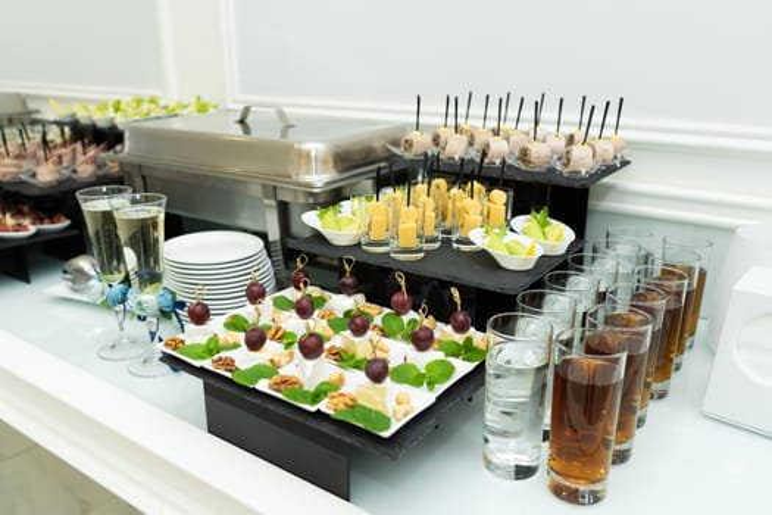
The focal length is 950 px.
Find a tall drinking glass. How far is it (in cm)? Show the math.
Location: (147, 265)
Opposite edges: (138, 193), (152, 375)
Size in the image = sqrt((152 - 138)^2 + (375 - 193)^2) = 183 px
Physical size ≈ 23.7 cm
Depth = focal length * physical size / size in the image = 950 * 23.7 / 183 = 123.0 cm
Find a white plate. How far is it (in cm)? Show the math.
Location: (212, 247)
Opposite edges: (163, 250), (263, 244)
Size in the image = sqrt((263 - 163)^2 + (250 - 244)^2) = 100 px
Physical size ≈ 14.8 cm
Depth = focal length * physical size / size in the image = 950 * 14.8 / 100 = 140.6 cm
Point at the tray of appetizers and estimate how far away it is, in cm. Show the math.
Location: (334, 353)
Opposite edges: (166, 339), (478, 365)
Size in the image = sqrt((478 - 166)^2 + (365 - 339)^2) = 313 px
Physical size ≈ 35.0 cm
Depth = focal length * physical size / size in the image = 950 * 35.0 / 313 = 106.2 cm
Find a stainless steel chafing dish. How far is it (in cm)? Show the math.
Location: (256, 167)
Opposite edges: (121, 167), (386, 158)
Size in the image = sqrt((386 - 121)^2 + (167 - 158)^2) = 265 px
Physical size ≈ 40.3 cm
Depth = focal length * physical size / size in the image = 950 * 40.3 / 265 = 144.5 cm
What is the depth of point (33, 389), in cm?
119.3
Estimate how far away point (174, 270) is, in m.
1.31
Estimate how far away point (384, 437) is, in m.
0.93
